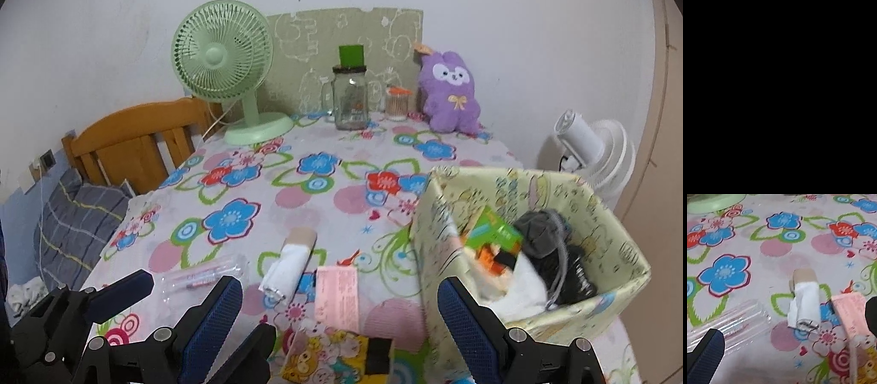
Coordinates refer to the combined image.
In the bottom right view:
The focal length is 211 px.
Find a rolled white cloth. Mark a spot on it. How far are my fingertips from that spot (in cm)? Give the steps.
Where the fingertips would meet: at (801, 328), depth ≈ 13.1 cm
Rolled white cloth: at (806, 304), depth ≈ 22.1 cm
Forward = object depth − fingertip depth = 22.1 − 13.1 = 9.0 cm
Right of the fingertips ≈ 0.6 cm
Down from the fingertips ≈ -0.1 cm
Distance = √(forward² + right² + down²) = √(9.0² + 0.6² + (-0.1)²) = 9.0 cm
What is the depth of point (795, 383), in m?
0.174
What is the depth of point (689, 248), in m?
0.349
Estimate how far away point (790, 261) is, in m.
0.312
